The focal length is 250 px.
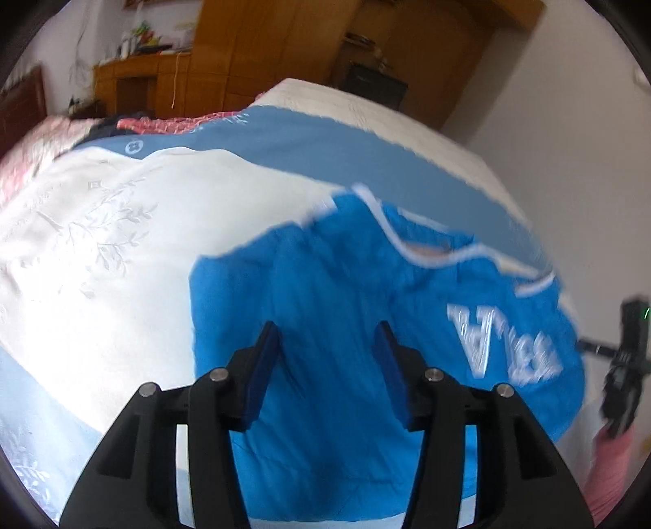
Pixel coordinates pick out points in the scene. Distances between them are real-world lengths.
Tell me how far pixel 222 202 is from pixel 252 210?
0.036 metres

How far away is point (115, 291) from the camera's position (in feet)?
0.503

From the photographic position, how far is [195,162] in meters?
0.266

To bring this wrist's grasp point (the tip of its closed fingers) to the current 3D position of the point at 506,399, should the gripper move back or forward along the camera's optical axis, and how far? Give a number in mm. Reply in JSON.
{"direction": "back", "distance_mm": 75}

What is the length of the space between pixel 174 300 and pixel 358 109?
0.774 metres

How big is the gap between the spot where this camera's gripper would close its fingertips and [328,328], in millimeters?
15

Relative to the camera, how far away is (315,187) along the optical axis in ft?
1.027

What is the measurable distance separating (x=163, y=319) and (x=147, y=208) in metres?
0.133

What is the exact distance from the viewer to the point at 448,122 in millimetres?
2130

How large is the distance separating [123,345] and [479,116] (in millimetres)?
2596

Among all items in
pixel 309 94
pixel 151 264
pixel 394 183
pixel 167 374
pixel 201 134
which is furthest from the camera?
pixel 309 94

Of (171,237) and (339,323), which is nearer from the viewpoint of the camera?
(339,323)

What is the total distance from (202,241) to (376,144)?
44.7cm

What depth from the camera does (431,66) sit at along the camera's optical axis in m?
1.695

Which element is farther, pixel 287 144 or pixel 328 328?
pixel 287 144

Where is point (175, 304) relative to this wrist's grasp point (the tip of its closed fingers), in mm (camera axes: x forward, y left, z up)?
(39, 120, 5)

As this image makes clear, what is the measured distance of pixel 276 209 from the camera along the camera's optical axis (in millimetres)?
266

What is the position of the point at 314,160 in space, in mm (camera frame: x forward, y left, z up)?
(361, 18, 166)

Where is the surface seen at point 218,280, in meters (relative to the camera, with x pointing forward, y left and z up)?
(0.149, 0.070, -0.009)

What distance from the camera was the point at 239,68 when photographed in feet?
4.372

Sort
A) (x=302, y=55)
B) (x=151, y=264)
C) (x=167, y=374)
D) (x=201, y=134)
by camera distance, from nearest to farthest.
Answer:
(x=167, y=374) < (x=151, y=264) < (x=201, y=134) < (x=302, y=55)

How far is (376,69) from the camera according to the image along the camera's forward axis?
1.294 m

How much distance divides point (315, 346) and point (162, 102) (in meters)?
2.388

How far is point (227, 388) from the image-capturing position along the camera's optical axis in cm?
6.9

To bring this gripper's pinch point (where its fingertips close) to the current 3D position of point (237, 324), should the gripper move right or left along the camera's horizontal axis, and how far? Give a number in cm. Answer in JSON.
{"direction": "left", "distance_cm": 5.3}

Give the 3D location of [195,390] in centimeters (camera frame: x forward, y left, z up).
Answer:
(6.4, 4.2, -3.9)
